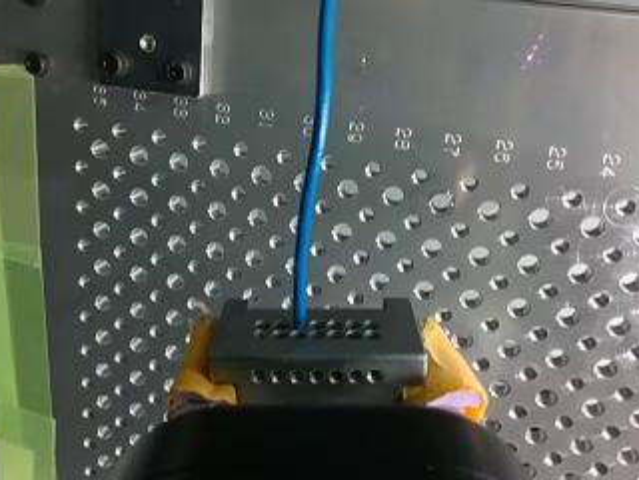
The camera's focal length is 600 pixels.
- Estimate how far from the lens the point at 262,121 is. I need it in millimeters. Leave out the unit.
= 263
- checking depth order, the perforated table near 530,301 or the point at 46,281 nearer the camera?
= perforated table near 530,301
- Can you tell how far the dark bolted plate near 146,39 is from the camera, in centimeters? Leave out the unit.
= 25.9
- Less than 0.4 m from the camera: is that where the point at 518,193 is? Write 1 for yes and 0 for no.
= 1
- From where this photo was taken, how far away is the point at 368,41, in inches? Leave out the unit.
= 9.6
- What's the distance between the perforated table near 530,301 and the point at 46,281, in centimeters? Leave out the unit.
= 23.9
